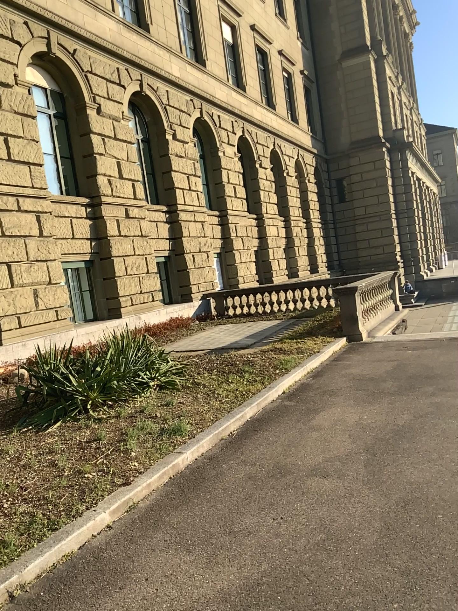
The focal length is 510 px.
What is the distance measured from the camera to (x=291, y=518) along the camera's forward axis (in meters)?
3.15

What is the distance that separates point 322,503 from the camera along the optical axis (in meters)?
3.29

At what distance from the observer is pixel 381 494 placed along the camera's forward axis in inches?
130

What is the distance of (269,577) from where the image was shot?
256 cm

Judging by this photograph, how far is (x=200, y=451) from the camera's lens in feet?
14.7

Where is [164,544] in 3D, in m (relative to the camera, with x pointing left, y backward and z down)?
(0.38, -3.01, 1.46)

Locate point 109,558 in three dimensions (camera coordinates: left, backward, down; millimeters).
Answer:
(681, -2914, 1495)

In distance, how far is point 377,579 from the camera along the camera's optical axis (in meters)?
2.45

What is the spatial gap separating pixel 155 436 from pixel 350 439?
177cm

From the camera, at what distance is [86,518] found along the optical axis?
3.37 metres

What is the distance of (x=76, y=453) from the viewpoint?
4402 mm

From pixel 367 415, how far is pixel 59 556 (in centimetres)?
307

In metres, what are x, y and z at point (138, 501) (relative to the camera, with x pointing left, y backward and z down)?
(0.64, -3.61, 1.44)

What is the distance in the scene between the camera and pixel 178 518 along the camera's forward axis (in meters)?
3.32
